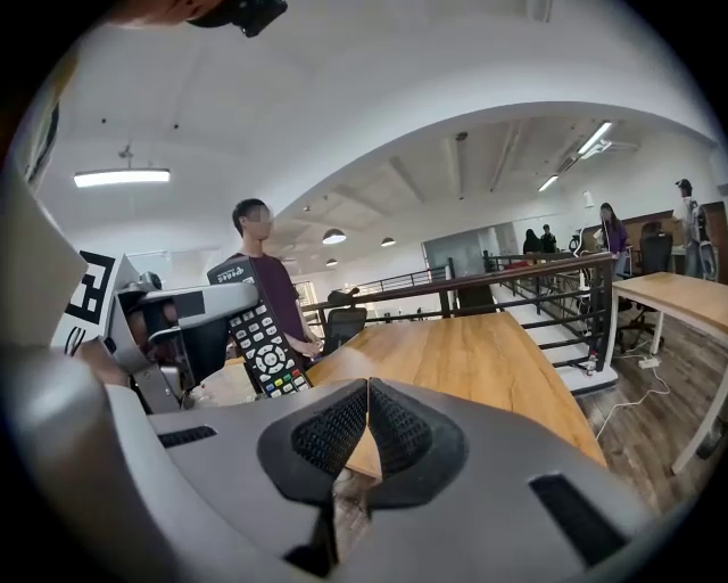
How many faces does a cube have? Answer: A cube has six faces.
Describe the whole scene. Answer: A gripper's jaws fill the foreground, with a wooden table, a remote control and a person in a dark purple T-shirt just beyond them. Behind is a bright indoor space with white walls, dark railings, desks and several other people. Lights hang from the pale ceiling, and the floor on the right looks like wood.
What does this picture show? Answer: It shows a fisheye view from a gripper in an office-like room, with a wooden table, a remote control and several people.
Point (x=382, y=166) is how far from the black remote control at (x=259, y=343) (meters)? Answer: Somewhere around 4.46 m.
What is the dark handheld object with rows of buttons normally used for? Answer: It is normally used to operate a device such as a television from a distance.
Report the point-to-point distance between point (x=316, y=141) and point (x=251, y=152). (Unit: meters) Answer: Best guess: 1.54 m.
